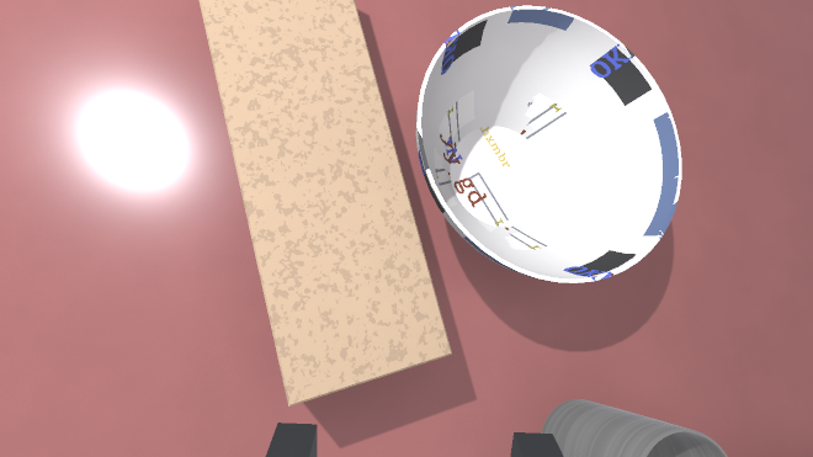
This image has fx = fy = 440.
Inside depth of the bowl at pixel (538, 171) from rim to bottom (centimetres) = 6 cm
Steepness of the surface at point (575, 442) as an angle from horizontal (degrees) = 90°
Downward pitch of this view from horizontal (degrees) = 72°
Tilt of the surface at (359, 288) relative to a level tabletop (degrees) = 0°
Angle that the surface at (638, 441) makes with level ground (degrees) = 90°
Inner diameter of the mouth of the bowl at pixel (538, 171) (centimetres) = 13 cm
